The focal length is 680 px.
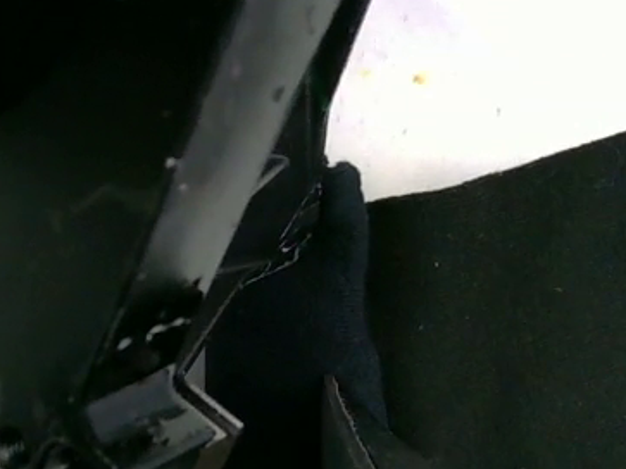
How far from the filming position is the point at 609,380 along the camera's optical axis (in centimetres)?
17.7

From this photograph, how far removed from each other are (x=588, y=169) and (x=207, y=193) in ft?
0.510

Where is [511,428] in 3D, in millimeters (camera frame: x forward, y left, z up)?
(169, -49, -49)

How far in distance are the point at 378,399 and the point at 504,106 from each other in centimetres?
8.1

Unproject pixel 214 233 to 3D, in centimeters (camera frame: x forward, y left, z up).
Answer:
(5.2, 0.8, 0.0)

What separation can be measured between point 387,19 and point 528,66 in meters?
0.039

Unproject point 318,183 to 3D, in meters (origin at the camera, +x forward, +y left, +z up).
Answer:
(0.129, -0.001, 0.009)

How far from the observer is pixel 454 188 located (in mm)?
172

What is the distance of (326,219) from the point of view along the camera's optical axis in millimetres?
143

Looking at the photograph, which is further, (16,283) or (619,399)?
(619,399)

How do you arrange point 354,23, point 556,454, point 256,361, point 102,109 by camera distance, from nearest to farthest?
1. point 102,109
2. point 354,23
3. point 256,361
4. point 556,454

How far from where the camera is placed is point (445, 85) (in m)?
0.175

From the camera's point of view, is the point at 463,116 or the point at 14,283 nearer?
the point at 14,283

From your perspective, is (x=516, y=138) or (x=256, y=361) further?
(x=516, y=138)

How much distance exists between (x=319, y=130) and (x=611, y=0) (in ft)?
0.368

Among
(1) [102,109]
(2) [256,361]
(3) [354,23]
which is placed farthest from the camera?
(2) [256,361]

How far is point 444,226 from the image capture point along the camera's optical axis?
0.554 feet

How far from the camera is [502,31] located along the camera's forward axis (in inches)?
7.08

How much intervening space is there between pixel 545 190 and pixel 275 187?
0.091 metres

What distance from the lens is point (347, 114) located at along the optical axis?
0.548ft

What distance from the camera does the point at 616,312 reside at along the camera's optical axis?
179mm

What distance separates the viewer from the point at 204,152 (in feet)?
0.145

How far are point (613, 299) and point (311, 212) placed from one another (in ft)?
0.304
